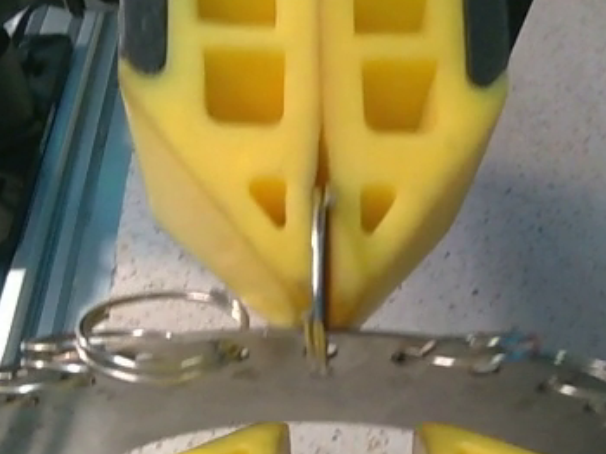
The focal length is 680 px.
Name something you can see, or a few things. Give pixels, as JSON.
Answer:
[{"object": "keyring", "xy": [201, 395]}]

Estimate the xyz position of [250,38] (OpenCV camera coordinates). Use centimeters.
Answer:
(-0.7, -2.4, 8.7)

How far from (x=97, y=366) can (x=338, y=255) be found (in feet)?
0.126

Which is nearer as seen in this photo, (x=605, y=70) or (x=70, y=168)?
(x=70, y=168)

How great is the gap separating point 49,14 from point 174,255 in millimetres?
261

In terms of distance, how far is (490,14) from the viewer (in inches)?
3.57

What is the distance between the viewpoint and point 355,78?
87 mm

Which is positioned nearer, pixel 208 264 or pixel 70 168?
pixel 208 264

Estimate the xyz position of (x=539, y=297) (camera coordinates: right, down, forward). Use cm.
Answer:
(12.5, 3.7, 35.2)

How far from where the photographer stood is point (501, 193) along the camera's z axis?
1.315 feet

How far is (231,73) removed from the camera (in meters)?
0.088

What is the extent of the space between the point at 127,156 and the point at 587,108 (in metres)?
0.307

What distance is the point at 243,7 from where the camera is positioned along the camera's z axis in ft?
0.301

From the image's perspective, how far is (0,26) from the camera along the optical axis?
36.5 centimetres

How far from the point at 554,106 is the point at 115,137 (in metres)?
0.294

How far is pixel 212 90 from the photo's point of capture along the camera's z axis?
3.53 inches

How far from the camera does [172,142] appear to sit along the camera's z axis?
8.4 cm

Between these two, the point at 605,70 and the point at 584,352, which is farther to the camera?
the point at 605,70
